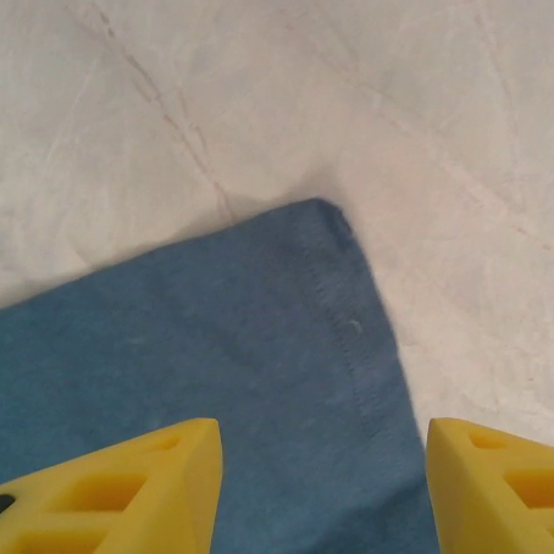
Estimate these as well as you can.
In the left-right direction, the cloth seen at (251, 325) is displaced from the claw by 2.3 centimetres left.
Only counting the approach direction, the cloth seen at (251, 325) is forward of the fingertip plane by 6.4 centimetres.
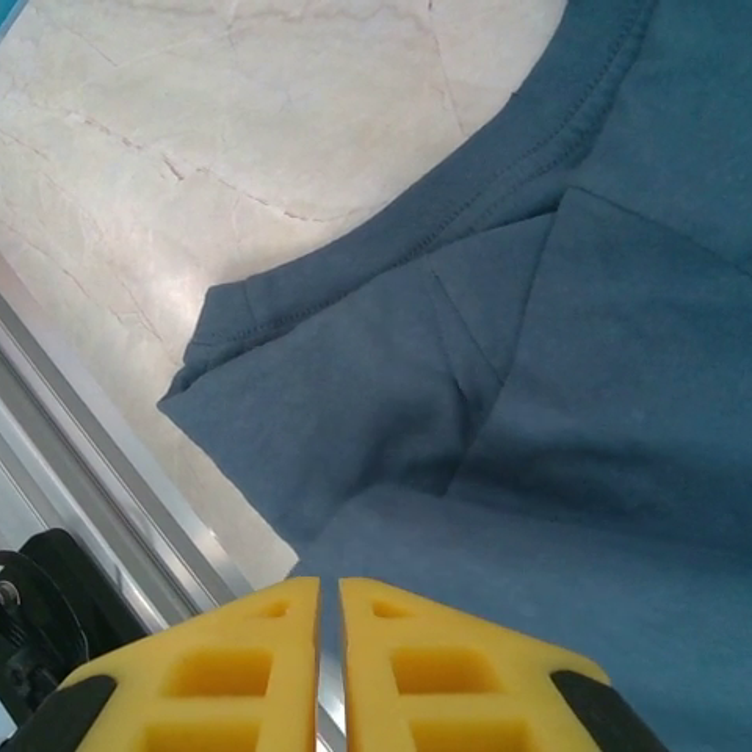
In the left-right direction, the cloth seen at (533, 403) is displaced from the claw by 6.0 centimetres right.
Only counting the approach direction, the cloth is forward of the fingertip plane by 8.9 centimetres.
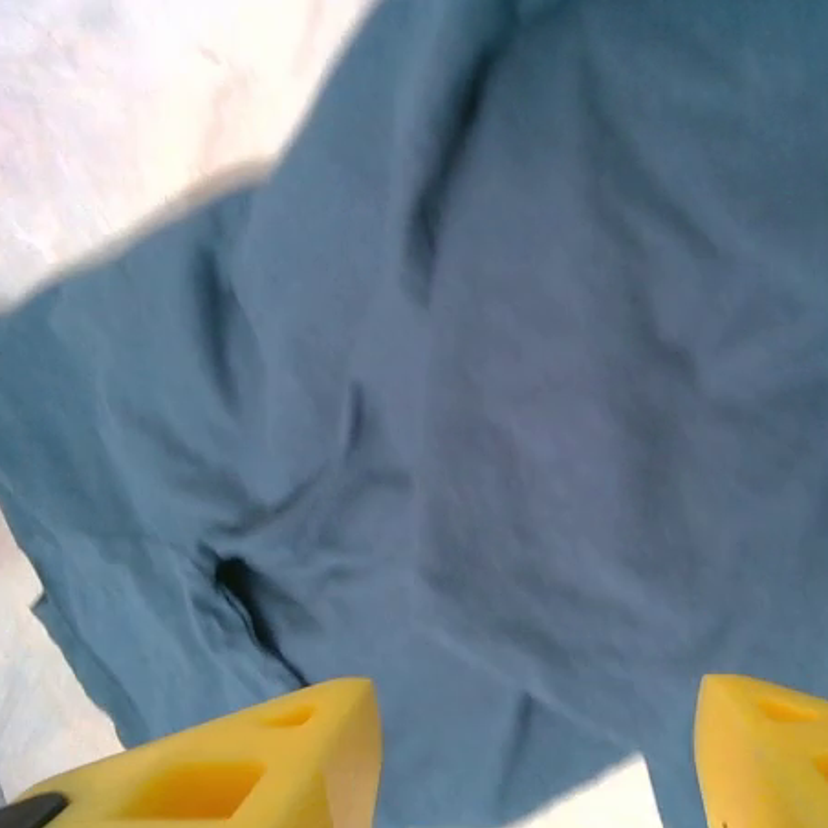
In the left-right direction, the cloth seen at (638, 347) is displaced from the claw by 2.7 centimetres right.
Only counting the approach direction, the cloth seen at (638, 347) is forward of the fingertip plane by 10.7 centimetres.
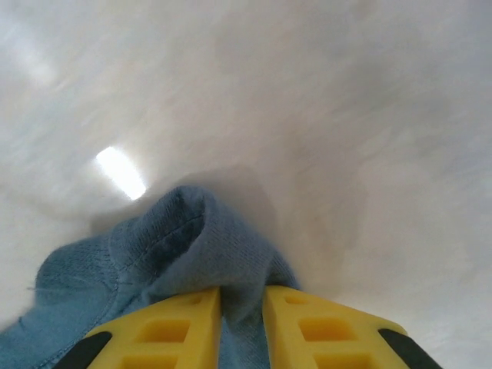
In the left-right direction, the cloth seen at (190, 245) is displaced from the claw by 1.5 centimetres left.
